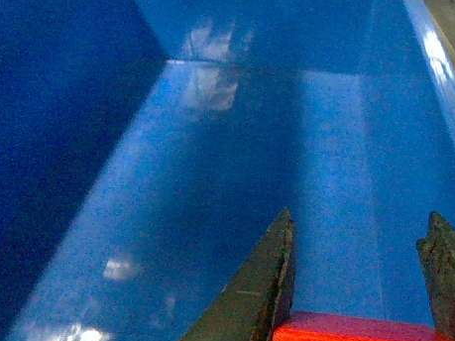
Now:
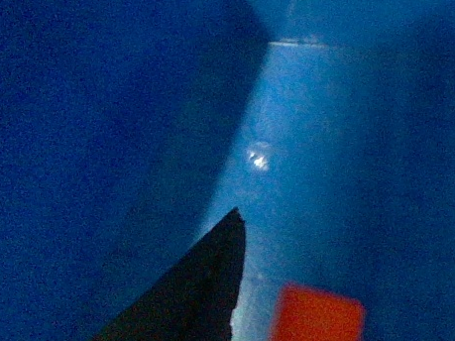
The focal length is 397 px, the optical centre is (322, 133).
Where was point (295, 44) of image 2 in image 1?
[182, 61]
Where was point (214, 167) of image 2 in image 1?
[126, 123]
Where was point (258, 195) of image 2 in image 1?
[154, 135]
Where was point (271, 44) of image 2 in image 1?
[167, 61]
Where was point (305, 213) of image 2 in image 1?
[183, 142]
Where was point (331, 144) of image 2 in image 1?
[202, 111]
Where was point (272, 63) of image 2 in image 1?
[168, 73]
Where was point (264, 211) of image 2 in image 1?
[157, 142]
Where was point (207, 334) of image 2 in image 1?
on the gripper
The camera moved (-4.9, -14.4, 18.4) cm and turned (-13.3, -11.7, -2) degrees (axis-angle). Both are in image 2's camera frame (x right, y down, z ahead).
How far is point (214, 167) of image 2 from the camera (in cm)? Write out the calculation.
In image 1: (126, 123)
Lens distortion: small
With the camera's turn undone = (126, 123) rotated by (13.3, 11.7, 2) degrees = (216, 27)
Disparity in y = 27 - 167 = -140 px
Pixels from centre = 27 - 133 = -106 px
Depth = (focal length * move down - pixels from centre * move ahead) / disparity = (397 * (-14.4) - (-106) * 18.4) / (-140) = (-5716.8 - (-1950.4)) / (-140) = -3766.4 / (-140) = 26.9 cm
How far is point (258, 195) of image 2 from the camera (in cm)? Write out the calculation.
In image 1: (154, 135)
Lens distortion: small
With the camera's turn undone = (154, 135) rotated by (13.3, 11.7, 2) degrees = (242, 39)
Disparity in y = 39 - 195 = -156 px
Pixels from centre = 39 - 133 = -94 px
Depth = (focal length * move down - pixels from centre * move ahead) / disparity = (397 * (-14.4) - (-94) * 18.4) / (-156) = (-5716.8 - (-1729.6)) / (-156) = -3987.2 / (-156) = 25.6 cm
